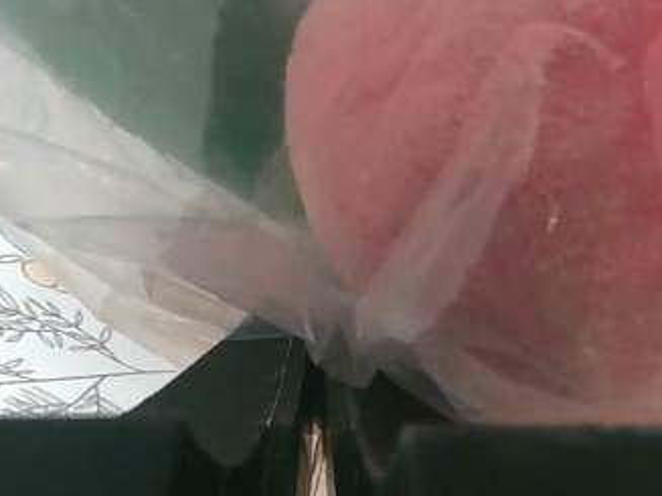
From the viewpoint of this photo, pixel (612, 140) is 3.6 inches away.
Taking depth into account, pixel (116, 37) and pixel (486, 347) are 3.3 inches apart.
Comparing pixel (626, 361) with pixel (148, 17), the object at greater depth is pixel (148, 17).
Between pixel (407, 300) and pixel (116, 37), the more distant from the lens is pixel (116, 37).
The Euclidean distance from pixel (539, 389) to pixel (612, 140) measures 1.4 inches.
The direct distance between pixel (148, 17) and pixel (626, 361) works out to 3.8 inches.
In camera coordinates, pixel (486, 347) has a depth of 4.2 inches.
